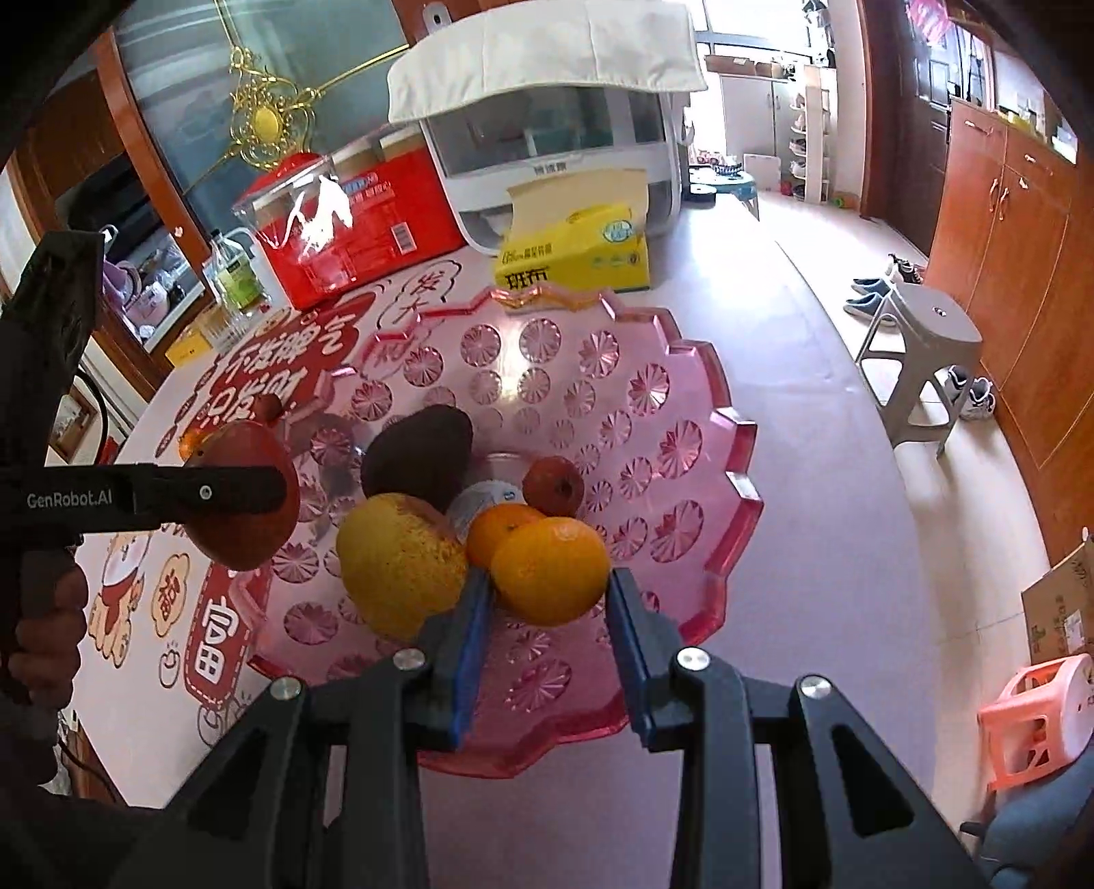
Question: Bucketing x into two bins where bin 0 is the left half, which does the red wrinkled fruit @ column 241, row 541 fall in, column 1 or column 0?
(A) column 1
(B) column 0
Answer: B

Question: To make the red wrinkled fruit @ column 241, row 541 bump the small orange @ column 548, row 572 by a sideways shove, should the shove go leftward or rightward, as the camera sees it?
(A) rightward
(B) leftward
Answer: A

